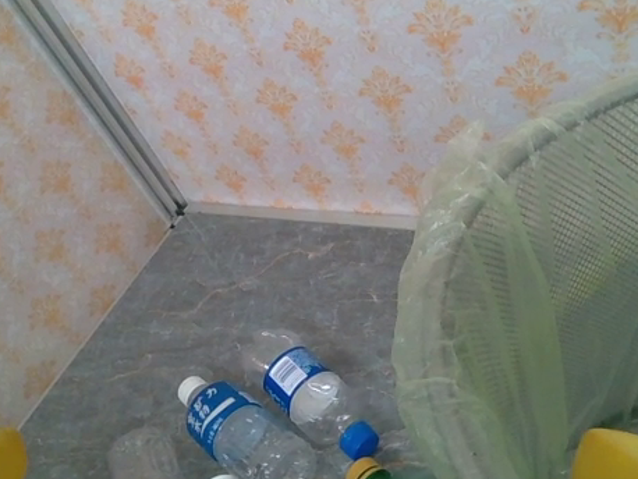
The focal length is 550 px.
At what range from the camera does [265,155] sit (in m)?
0.728

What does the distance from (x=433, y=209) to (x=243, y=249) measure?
514 mm

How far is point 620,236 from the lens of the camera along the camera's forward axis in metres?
0.290

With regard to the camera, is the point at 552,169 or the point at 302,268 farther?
the point at 302,268

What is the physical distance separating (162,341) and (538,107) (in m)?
0.490

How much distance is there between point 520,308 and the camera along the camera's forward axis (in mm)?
268

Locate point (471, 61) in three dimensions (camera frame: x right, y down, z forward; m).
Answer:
(0.139, -0.162, 0.505)

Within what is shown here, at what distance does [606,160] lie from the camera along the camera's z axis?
0.260 metres

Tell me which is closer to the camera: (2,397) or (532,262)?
(532,262)

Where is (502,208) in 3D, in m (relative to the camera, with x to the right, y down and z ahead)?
(0.079, -0.013, 0.238)

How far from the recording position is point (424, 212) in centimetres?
25.0

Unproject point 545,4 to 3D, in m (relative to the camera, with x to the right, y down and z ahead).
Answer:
(0.180, -0.187, 0.442)

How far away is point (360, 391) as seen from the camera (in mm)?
516

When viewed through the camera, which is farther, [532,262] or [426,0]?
[426,0]

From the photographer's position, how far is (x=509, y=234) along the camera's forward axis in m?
0.245

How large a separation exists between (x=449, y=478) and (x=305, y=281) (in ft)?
1.600

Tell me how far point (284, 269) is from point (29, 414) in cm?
36.7

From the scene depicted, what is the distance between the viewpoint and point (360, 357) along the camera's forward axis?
0.544 meters

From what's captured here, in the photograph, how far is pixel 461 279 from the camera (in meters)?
0.221

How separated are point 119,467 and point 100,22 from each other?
1.723 ft

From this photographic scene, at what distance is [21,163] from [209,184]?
0.859 feet

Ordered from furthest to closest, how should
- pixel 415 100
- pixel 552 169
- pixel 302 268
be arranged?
pixel 302 268 → pixel 415 100 → pixel 552 169

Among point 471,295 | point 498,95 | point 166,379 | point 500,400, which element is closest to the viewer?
point 471,295
